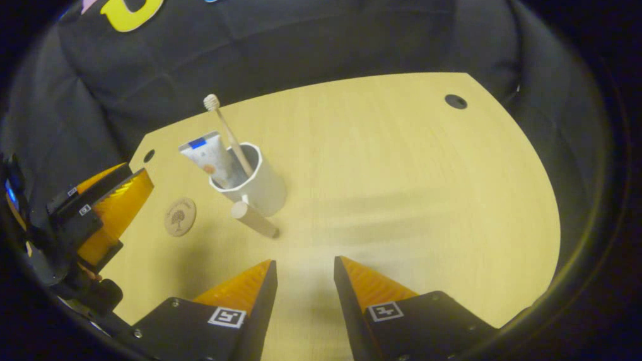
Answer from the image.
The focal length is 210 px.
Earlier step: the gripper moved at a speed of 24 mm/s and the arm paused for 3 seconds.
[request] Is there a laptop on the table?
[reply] No
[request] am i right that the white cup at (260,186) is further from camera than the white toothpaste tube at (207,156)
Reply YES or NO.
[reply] YES
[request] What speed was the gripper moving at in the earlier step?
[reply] The gripper was moving at 24 mm/s.
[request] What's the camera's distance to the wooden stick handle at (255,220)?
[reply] 22.6 centimeters
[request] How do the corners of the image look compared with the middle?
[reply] The corners are dark, while the middle is brighter.
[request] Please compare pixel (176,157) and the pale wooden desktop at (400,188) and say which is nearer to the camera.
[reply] the pale wooden desktop at (400,188)
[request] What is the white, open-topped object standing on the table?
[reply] A cup
